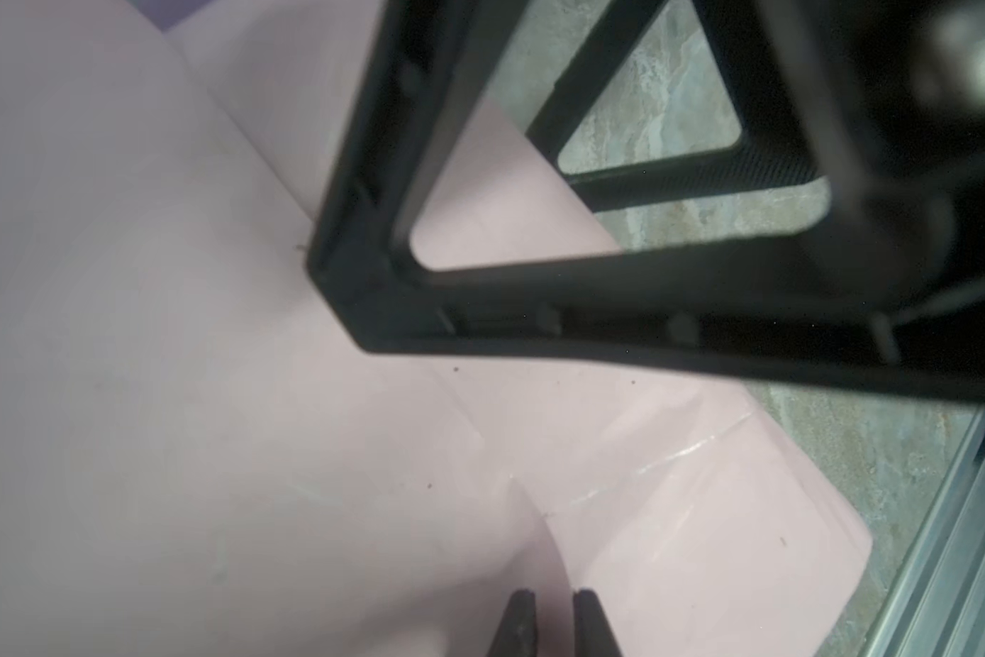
How do I reposition the tool tip sideways and up or down so it's aimed at the wrapping paper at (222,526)? Use millimetres. No need to be exact.
Answer:
57 millimetres to the left, 25 millimetres up
